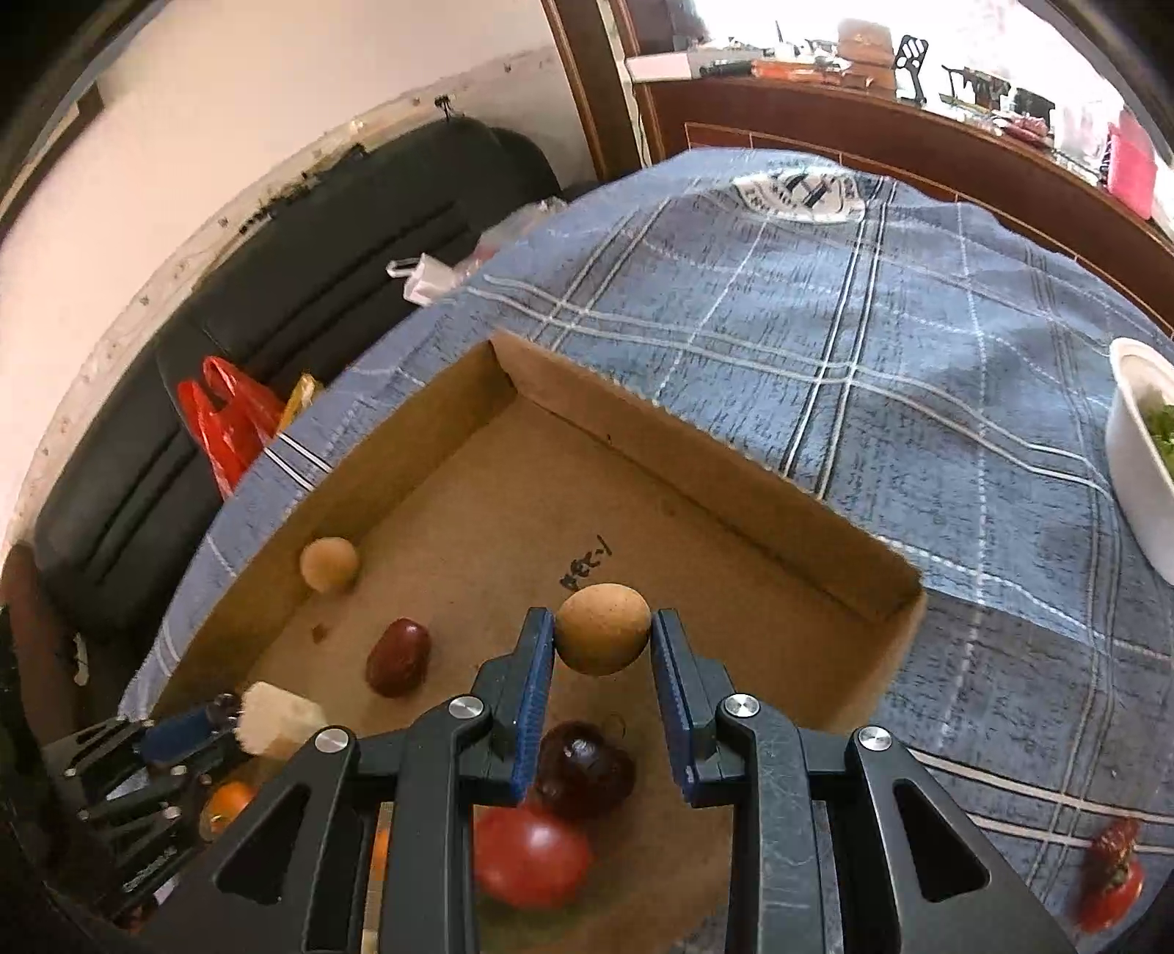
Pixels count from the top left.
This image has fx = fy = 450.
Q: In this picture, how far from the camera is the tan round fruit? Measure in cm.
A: Close to 11.1 centimeters.
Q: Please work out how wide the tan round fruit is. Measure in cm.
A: It measures about 2.5 centimeters.
